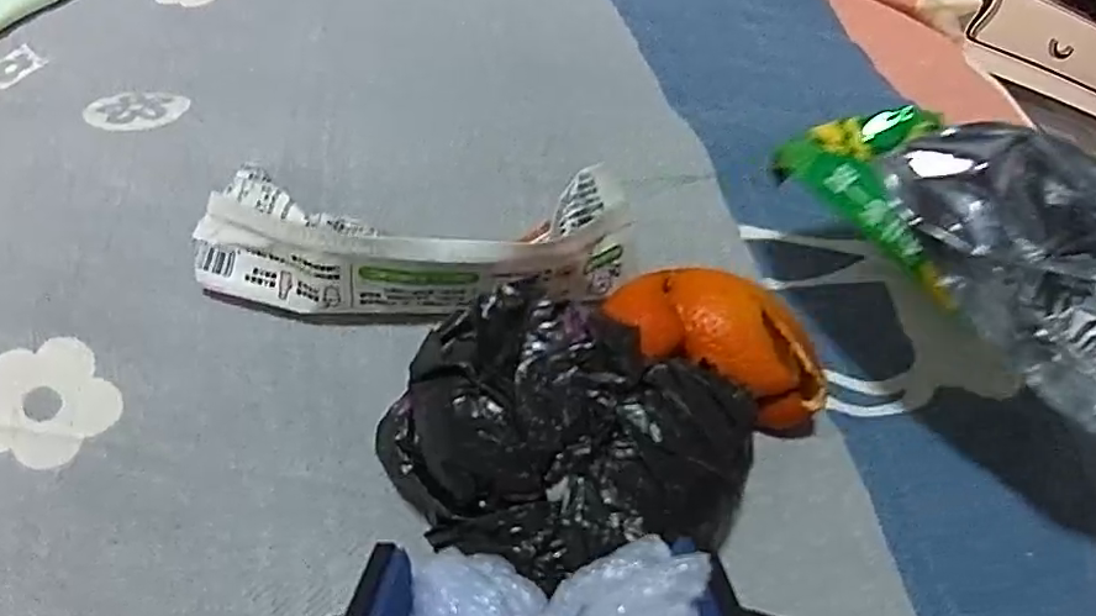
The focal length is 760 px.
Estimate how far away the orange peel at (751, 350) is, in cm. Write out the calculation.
Real span ≈ 6.0 cm
Opposite edges: (636, 276), (824, 398)
Span in pixels = sqrt((824 - 636)^2 + (398 - 276)^2) = 224 px
Distance = focal length * real span / span in pixels = 760 * 6.0 / 224 = 20.4 cm
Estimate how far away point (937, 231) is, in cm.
16.9
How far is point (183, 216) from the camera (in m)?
0.231
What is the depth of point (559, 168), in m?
0.266
